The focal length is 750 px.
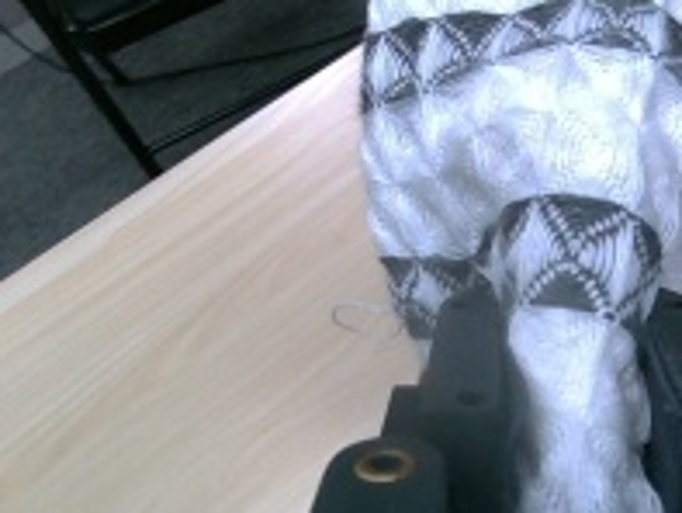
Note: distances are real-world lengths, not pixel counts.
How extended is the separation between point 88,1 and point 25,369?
616 mm

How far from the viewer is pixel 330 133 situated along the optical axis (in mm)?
463

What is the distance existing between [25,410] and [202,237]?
0.410 ft

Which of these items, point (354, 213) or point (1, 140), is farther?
point (1, 140)

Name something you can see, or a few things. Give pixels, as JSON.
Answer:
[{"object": "cloth", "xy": [572, 143]}]

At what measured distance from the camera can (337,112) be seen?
18.48 inches

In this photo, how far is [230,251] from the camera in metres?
0.437

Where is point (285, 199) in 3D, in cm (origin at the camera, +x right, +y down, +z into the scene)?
(-2.9, -3.2, 44.6)

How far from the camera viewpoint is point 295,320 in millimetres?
405

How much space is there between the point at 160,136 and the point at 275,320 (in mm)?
976

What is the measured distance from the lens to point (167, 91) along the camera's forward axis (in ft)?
4.494

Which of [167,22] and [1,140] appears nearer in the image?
[167,22]

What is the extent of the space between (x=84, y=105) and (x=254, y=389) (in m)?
1.098

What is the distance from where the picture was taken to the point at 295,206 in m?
0.442

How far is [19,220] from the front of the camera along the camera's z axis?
1.279m

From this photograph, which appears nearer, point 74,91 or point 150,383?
point 150,383

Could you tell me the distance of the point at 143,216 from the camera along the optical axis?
0.463 metres

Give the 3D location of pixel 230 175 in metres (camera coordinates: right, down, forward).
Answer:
(-0.062, -0.047, 0.464)
